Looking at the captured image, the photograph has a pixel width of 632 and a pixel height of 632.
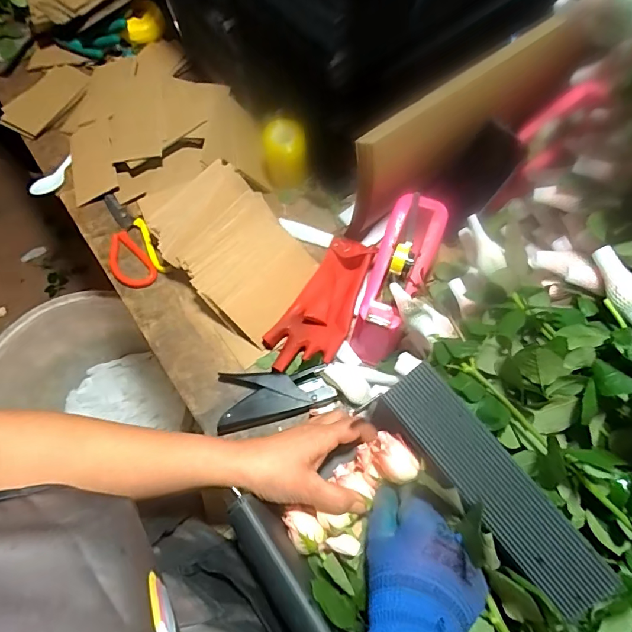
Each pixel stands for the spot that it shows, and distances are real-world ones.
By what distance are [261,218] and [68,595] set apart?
0.49 metres

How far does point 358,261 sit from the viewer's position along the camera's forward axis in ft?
2.01

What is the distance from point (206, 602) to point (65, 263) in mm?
1496

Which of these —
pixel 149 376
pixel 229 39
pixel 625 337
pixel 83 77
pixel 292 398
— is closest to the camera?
pixel 625 337

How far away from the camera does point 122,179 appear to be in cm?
69.9

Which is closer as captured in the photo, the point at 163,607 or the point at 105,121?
the point at 163,607

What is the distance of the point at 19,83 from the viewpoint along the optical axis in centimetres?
81.2

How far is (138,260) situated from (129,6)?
464 millimetres

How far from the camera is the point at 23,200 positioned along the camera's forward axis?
168.6 centimetres

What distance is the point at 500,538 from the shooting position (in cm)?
34.8

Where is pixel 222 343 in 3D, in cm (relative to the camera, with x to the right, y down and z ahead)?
(-13.0, 3.8, 61.3)

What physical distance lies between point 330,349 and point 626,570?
0.37m

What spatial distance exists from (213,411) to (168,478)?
0.651 feet

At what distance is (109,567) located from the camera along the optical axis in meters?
0.22

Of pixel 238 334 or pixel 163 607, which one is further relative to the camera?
pixel 238 334

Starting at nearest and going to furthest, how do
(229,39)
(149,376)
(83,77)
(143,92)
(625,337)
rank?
1. (625,337)
2. (229,39)
3. (143,92)
4. (83,77)
5. (149,376)

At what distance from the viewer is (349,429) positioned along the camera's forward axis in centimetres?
43.1

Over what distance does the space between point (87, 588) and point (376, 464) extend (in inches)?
10.37

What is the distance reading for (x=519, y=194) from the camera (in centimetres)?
62.2

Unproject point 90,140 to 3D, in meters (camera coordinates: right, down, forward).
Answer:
(-0.376, -0.292, 0.740)

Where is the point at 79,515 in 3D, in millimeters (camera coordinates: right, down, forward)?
(-127, 107, 239)

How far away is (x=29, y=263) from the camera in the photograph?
1613 mm
